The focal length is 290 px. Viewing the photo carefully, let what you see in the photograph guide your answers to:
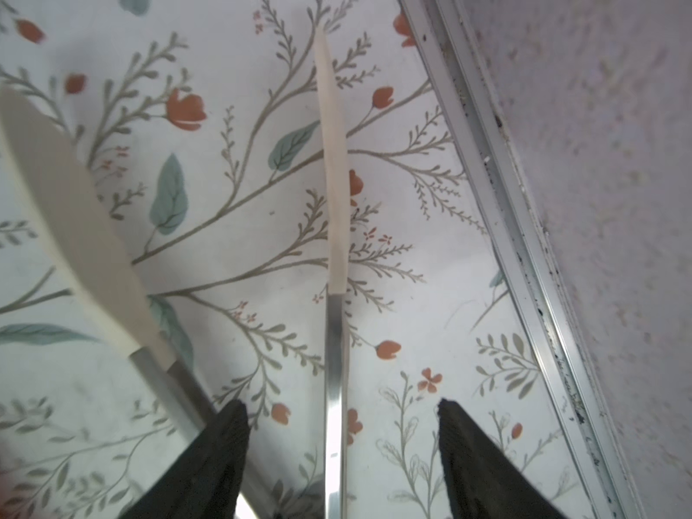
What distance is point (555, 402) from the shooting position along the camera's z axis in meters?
0.158

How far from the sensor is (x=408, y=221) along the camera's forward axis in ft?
0.454

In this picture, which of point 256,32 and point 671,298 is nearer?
point 256,32

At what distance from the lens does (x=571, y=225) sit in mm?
179

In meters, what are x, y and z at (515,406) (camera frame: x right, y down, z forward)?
(0.089, 0.072, 0.154)

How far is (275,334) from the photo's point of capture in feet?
0.438

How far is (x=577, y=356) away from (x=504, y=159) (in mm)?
143

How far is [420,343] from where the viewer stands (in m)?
0.144

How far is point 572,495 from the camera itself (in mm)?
163

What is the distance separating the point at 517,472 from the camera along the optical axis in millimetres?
67

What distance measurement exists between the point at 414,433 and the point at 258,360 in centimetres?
8.5

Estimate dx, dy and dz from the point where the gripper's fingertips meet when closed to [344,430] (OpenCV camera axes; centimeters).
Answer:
(0.1, 2.8, 4.4)

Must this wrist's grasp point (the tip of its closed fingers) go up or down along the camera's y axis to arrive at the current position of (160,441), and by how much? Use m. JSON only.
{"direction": "down", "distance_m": 0.028}

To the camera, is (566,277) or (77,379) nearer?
(77,379)

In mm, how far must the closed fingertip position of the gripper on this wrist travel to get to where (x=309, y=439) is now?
56

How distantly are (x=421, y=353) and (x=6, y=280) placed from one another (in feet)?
0.594

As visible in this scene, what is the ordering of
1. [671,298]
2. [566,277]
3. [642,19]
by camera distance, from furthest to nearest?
1. [566,277]
2. [671,298]
3. [642,19]

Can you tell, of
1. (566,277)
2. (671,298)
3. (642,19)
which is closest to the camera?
(642,19)

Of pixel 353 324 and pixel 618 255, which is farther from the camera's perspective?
pixel 618 255

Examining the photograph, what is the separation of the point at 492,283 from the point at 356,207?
78 millimetres

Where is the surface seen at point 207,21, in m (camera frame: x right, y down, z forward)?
(-0.059, -0.095, 0.120)

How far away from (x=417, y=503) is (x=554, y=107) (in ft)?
0.686

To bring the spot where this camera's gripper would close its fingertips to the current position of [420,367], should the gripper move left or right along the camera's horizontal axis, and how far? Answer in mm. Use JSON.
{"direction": "right", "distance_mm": 39}

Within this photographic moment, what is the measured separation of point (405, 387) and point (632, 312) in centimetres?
14.3

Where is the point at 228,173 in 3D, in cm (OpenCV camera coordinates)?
(-5.2, -3.5, 12.6)

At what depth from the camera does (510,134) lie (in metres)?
0.188

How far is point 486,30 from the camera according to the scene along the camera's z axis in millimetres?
171
